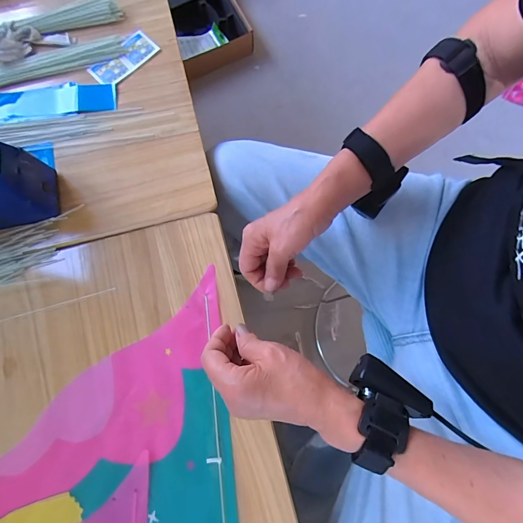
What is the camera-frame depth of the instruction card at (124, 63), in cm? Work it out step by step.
Opposite edges: (96, 81), (150, 38)
Actual span across the line of sight: about 10.0 cm
Span in the image = sqrt((150 - 96)^2 + (81 - 38)^2) = 69 px
Focal length: about 320 px
Depth = focal length * actual span / span in the image = 320 * 10.0 / 69 = 46.4 cm
